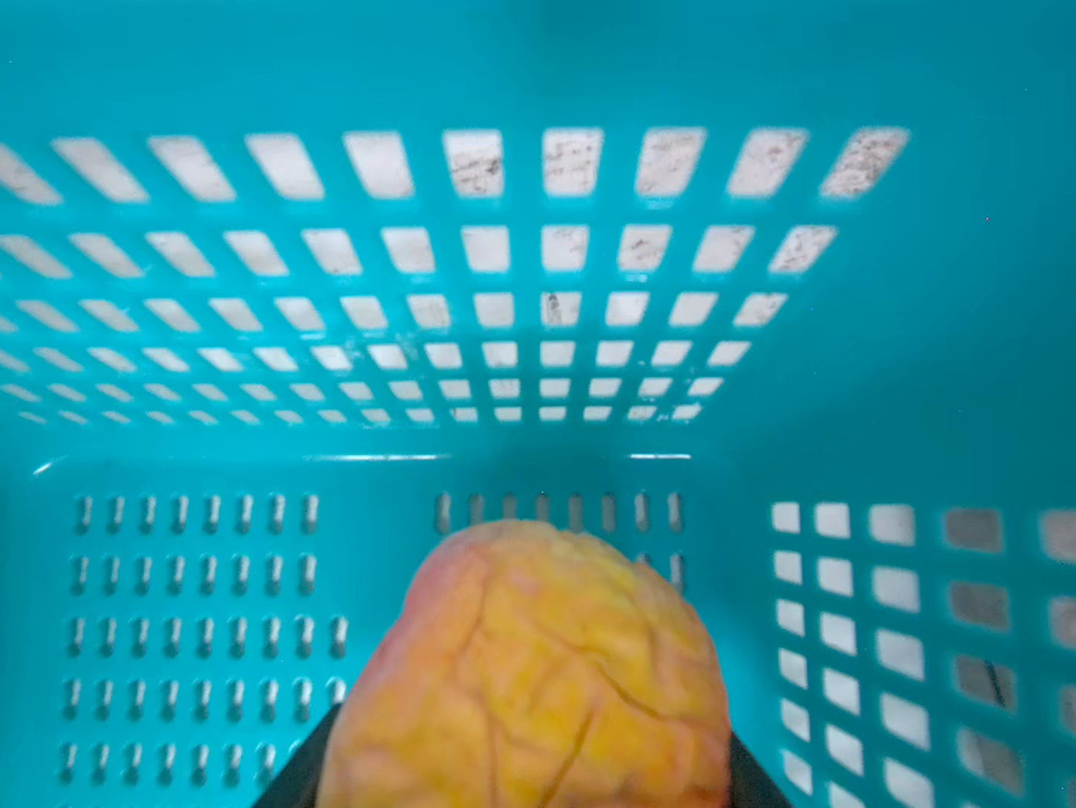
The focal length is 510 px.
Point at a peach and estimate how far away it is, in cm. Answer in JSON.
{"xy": [525, 701], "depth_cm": 6.6}
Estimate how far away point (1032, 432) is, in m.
0.071
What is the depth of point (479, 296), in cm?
8.1
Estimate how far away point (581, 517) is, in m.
0.136
